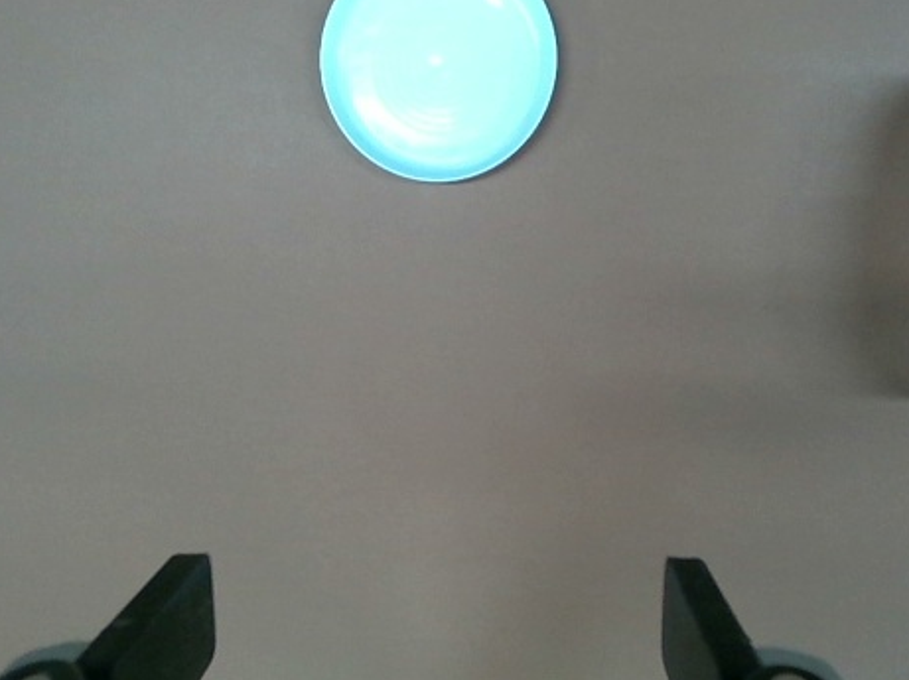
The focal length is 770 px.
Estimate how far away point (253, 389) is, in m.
0.664
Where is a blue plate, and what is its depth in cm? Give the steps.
Position in the image: (436, 36)
Opposite edges: (320, 58), (557, 58)
Size in pixels = 557 - 320 = 237 px
Real size ≈ 18.5 cm
Depth = focal length × real size / size in pixels = 770 × 18.5 / 237 = 60.1 cm
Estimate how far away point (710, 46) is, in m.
0.592
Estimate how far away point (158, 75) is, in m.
0.626
